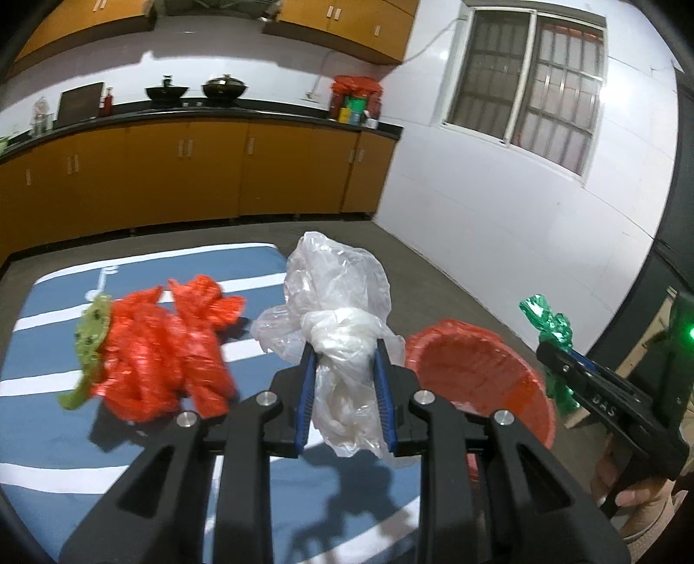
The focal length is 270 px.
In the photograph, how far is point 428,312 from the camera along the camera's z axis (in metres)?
1.361

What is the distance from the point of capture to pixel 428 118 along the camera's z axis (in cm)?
163.0

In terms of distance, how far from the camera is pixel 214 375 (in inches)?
8.50

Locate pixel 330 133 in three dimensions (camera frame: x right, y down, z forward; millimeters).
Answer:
(-109, -1025, 1617)

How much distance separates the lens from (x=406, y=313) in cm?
131.0

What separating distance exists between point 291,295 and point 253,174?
166.0cm

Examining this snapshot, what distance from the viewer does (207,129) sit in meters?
1.201

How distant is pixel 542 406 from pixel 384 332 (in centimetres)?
41.9

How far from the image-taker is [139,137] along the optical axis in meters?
0.982

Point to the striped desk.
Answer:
(39,460)

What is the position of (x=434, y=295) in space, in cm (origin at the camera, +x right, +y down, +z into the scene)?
(52.4, 7.4, 151.3)

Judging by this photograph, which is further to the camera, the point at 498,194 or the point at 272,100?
the point at 272,100

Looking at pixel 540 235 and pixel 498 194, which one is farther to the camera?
pixel 498 194

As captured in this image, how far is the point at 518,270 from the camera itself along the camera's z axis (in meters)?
1.300

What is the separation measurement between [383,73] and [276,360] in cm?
258.0

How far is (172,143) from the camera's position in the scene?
1.126 metres

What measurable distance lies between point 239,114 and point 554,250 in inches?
75.94

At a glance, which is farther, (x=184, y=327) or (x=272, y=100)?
(x=272, y=100)
